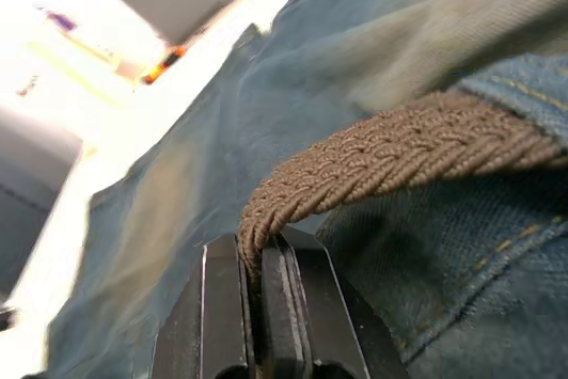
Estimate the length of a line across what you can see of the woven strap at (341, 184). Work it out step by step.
Real span ≈ 4.7 cm
Endpoints: (241, 221), (526, 119)
Span in pixels = √((526 − 241)² + (221 − 119)²) = 303 px
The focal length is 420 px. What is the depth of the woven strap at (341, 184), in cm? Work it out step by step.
Distance from the camera = focal length × real span / span in pixels = 420 × 4.7 / 303 = 6.5 cm
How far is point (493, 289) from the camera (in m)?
0.073
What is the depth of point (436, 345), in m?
0.080
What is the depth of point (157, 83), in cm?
67.8
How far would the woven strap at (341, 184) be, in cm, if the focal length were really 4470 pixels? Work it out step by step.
Distance from the camera = focal length × real span / span in pixels = 4470 × 4.7 / 303 = 69.3 cm
